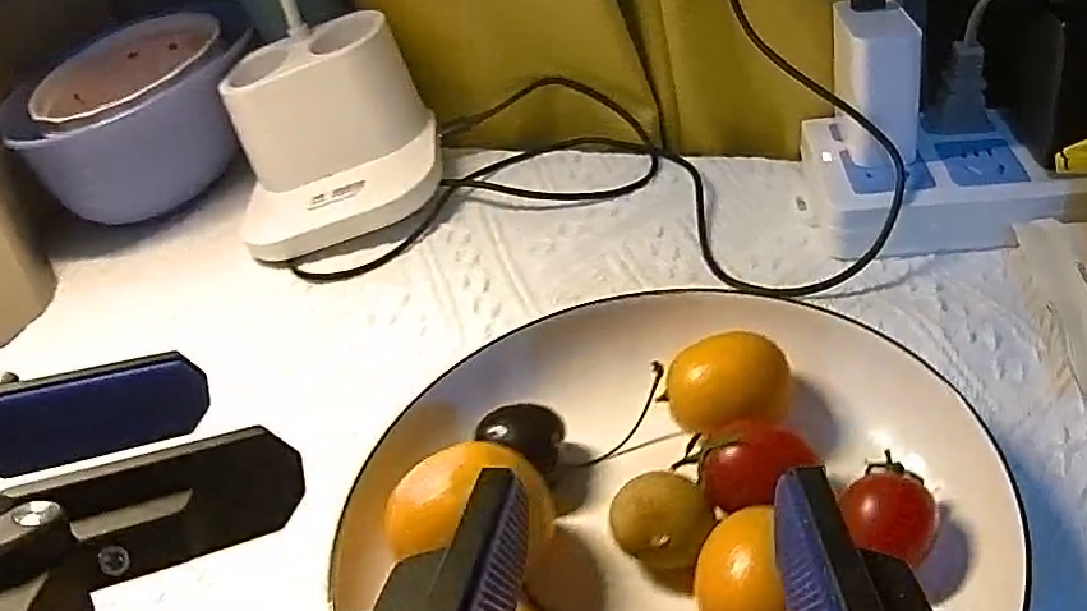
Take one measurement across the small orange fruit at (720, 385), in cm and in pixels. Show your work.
True size ~ 3.6 cm
Endpoints: (667, 400), (790, 367)
Size in pixels = sqrt((790 - 667)**2 + (400 - 367)**2) = 127 px
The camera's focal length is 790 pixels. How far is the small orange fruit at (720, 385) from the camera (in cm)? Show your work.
Depth = focal length * true size / size in pixels = 790 * 3.6 / 127 = 22.4 cm
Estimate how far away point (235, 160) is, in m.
0.410
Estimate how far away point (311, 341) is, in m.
0.293
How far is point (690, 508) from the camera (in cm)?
18.9
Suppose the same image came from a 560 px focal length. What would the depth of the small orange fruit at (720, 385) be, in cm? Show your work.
Depth = focal length * true size / size in pixels = 560 * 3.6 / 127 = 15.9 cm
